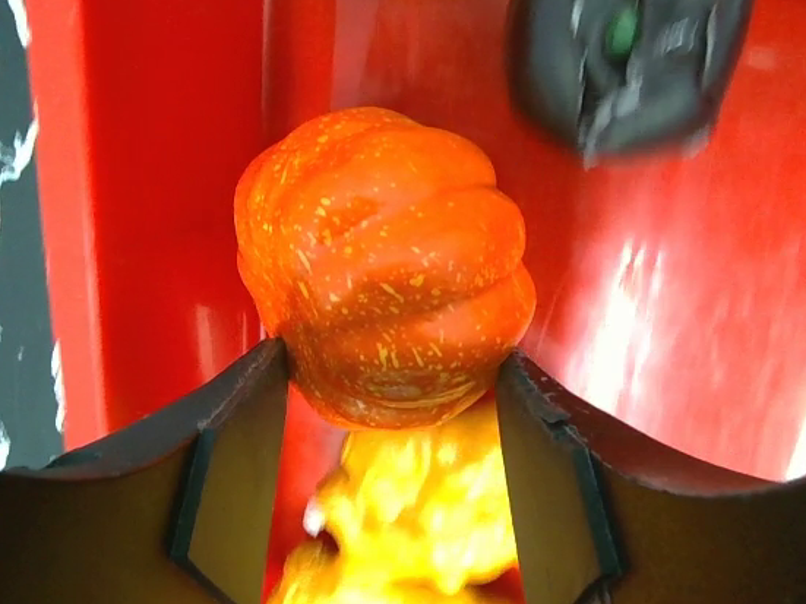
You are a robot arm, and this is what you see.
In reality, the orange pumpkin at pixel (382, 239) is 2.6 inches wide.
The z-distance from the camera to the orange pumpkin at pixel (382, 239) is 4.6 inches.
